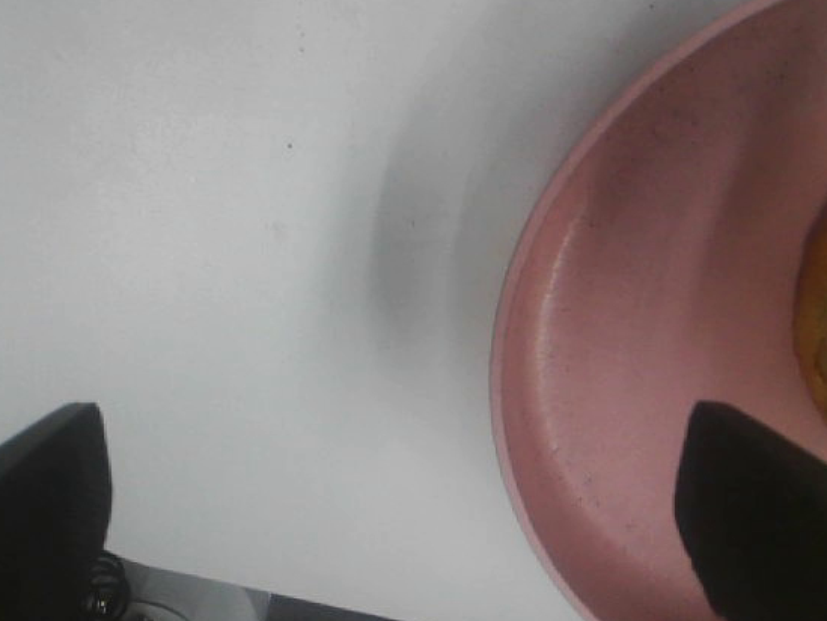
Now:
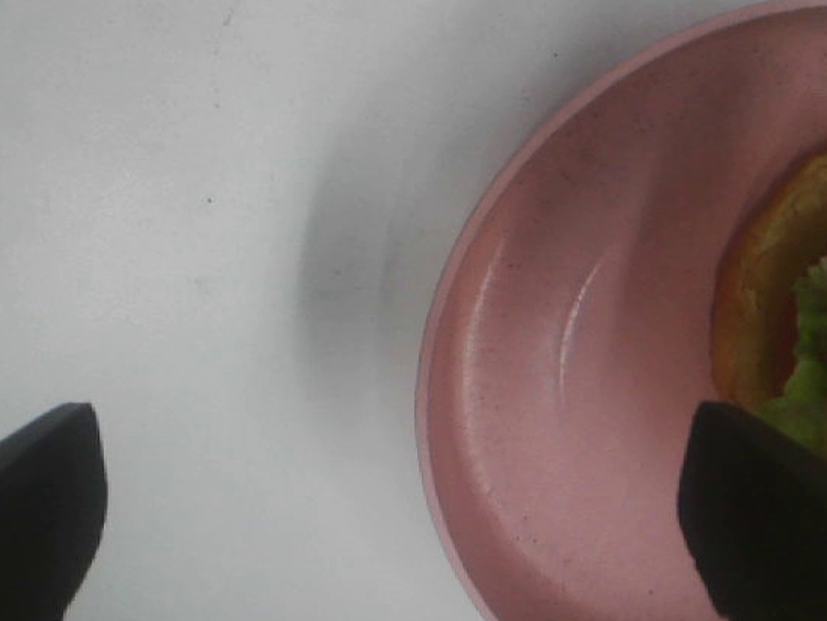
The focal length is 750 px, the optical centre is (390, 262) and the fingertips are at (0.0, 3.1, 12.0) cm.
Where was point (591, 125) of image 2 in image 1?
[686, 80]
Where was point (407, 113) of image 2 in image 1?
[493, 62]
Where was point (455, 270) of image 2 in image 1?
[537, 224]
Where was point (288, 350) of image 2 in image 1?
[360, 300]
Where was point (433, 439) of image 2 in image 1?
[504, 395]
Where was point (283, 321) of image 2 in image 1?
[357, 271]
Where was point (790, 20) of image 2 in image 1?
out of view
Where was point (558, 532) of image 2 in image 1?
[623, 495]
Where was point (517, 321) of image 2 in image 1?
[595, 281]
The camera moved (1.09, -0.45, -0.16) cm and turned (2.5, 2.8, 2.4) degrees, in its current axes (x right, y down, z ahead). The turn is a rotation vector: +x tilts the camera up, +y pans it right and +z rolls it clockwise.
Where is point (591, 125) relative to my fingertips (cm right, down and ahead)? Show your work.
Match in image 1: (686, 80)
Lens distortion: small
Without the rotation = (686, 80) rotated by (-2.5, -2.8, -2.4) degrees = (635, 106)
Disparity in x = 635 - 591 = 44 px
Pixels from centre = 635 - 390 = 245 px
Depth = (focal length * move right - pixels from centre * move ahead) / disparity = (750 * 1.09 - 245 * (-0.16)) / 44 = (817.5 - (-39.2)) / 44 = 856.7 / 44 = 19.5 cm
Right of the camera = (x - centre x) * depth / focal length = (591 - 390) * 19.5 / 750 = 5.2 cm
Down from the camera = (y - centre y) * depth / focal length = (125 - 262) * 19.5 / 750 = -3.6 cm
Offset = (right, down, depth) - fingertips = (5.2, -3.6, 19.5) - (0.0, 3.1, 12.0) = (5.2, -6.7, 7.5) cm
Between the fingers? no
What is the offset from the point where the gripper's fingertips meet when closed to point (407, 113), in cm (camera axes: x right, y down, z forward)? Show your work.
Match in image 1: (493, 62)
Lens distortion: small
Without the rotation = (493, 62) rotated by (-2.5, -2.8, -2.4) degrees = (447, 94)
Disparity in x = 447 - 407 = 40 px
Pixels from centre = 447 - 390 = 57 px
Depth = (focal length * move right - pixels from centre * move ahead) / disparity = (750 * 1.09 - 57 * (-0.16)) / 40 = (817.5 - (-9.12)) / 40 = 826.62 / 40 = 20.7 cm
Right of the camera = (x - centre x) * depth / focal length = (407 - 390) * 20.7 / 750 = 0.5 cm
Down from the camera = (y - centre y) * depth / focal length = (113 - 262) * 20.7 / 750 = -4.1 cm
Offset = (right, down, depth) - fingertips = (0.5, -4.1, 20.7) - (0.0, 3.1, 12.0) = (0.5, -7.2, 8.7) cm
Between the fingers? no
